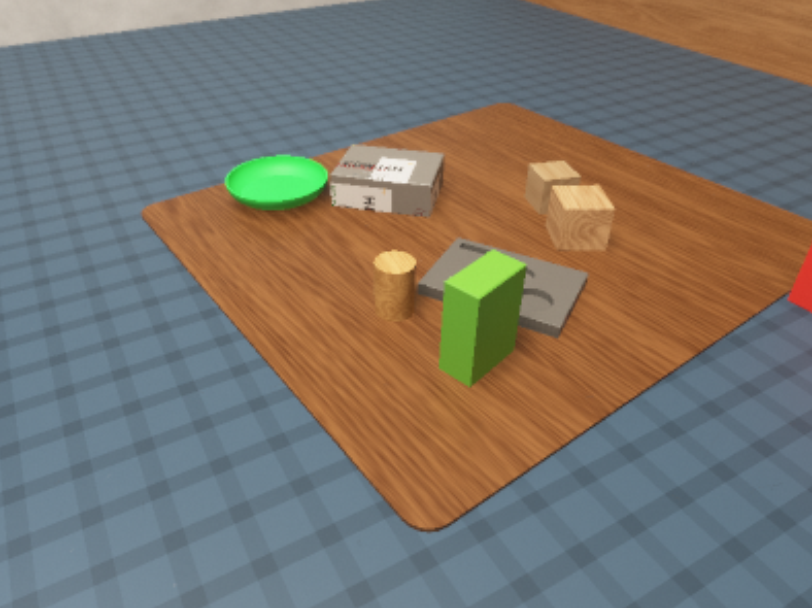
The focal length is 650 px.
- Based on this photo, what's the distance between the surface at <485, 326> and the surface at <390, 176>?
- 193 mm
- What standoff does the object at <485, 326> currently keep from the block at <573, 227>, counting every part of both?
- 108 mm
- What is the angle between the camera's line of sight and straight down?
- 53°
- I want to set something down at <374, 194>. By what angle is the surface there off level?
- 90°
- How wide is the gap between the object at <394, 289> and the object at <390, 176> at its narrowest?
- 102 mm
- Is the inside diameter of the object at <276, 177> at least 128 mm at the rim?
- Nope
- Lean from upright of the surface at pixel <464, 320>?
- 0°
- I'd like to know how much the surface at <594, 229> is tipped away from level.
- 90°
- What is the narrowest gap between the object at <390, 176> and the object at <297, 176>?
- 8 mm
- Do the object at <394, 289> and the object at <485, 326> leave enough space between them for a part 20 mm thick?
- Yep
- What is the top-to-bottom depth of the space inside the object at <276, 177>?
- 13 mm
